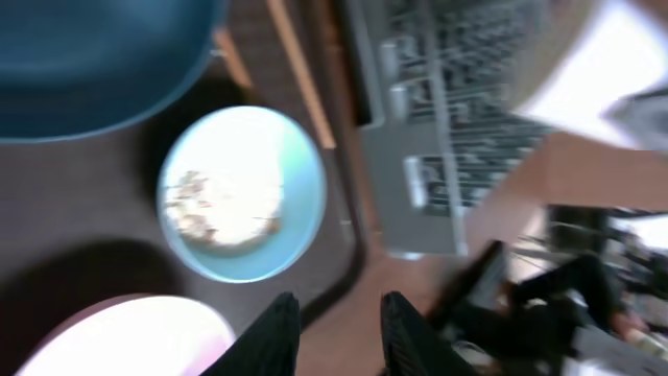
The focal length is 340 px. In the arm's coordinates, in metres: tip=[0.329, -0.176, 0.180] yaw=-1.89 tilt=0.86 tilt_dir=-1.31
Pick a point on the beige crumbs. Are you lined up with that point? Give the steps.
Beige crumbs: pixel (214, 210)
Spot straight below the gripper: (142, 231)
Offset right in the picture: about 0.043 m
Offset up in the picture: about 0.012 m
Picture right, in the arm's axes = (cos(yaw), sin(yaw)) = (cos(-1.89), sin(-1.89)) = (-0.314, -0.949)
Picture up, in the arm's axes = (-sin(yaw), cos(yaw)) = (0.949, -0.314)
Move = offset right * picture right + offset up * picture up = 0.043 * (-0.314, -0.949) + 0.012 * (0.949, -0.314) = (-0.002, -0.045) m
Target = tip + move = (0.329, -0.176) + (-0.002, -0.045) = (0.327, -0.221) m
Distance to move = sqrt((-0.002)^2 + (-0.045)^2) = 0.045 m
Lined up (within 0.02 m)? 0.045 >= 0.02, so no
